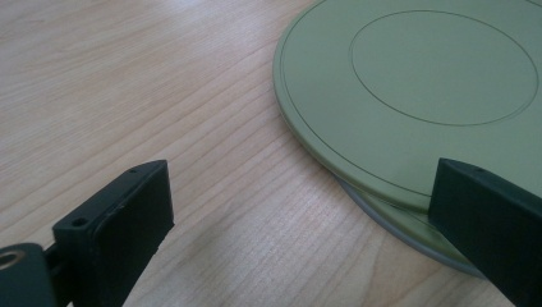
Question: Tell me how far it is between pixel (367, 24) and pixel (118, 36). Use cm. Roughly is fine.
Answer: ~17 centimeters

Question: 20 centimeters — is pixel (433, 161) closer than that to the camera? Answer yes or no.
Answer: yes

Question: Estimate the camera's range to pixel (280, 117). Use cm. Roughly is fine.
Answer: ~14 centimeters

Question: Any idea how far pixel (180, 118) is from pixel (396, 67)? Use cm. Roughly is fine.
Answer: ~11 centimeters

Question: How far is pixel (180, 118) from me, looking through this camera? Use cm. Roughly is fine.
Answer: ~15 centimeters

Question: How far does pixel (396, 67) lie from the point of view of this shot? Use cm. Roughly is fine.
Answer: ~13 centimeters

Question: Which is closer: pixel (118, 36), pixel (367, 24)?
Answer: pixel (367, 24)

Question: Please tell me the depth of pixel (224, 161) as seen from the camera. Use cm. Roughly is fine.
Answer: ~13 centimeters

